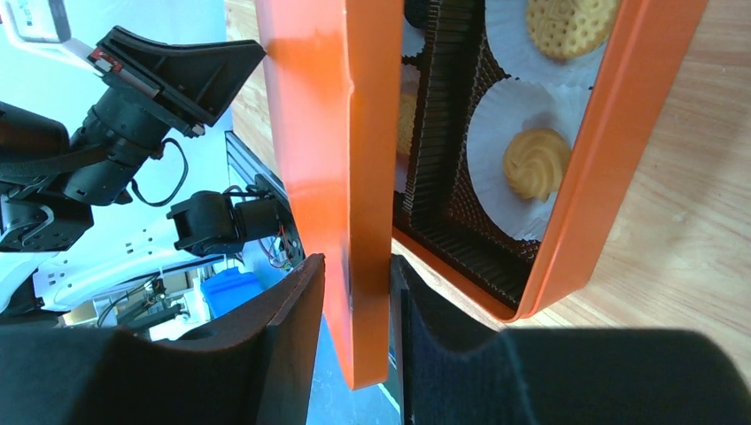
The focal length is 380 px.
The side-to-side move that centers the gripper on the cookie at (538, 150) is 4 inches to the right.
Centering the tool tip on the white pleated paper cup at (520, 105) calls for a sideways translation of 4 inches to the right.
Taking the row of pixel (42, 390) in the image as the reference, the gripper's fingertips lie above it.
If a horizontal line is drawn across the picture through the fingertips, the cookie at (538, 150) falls above it.
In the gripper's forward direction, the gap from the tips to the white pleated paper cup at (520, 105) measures 4 inches.
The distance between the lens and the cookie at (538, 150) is 8 inches.
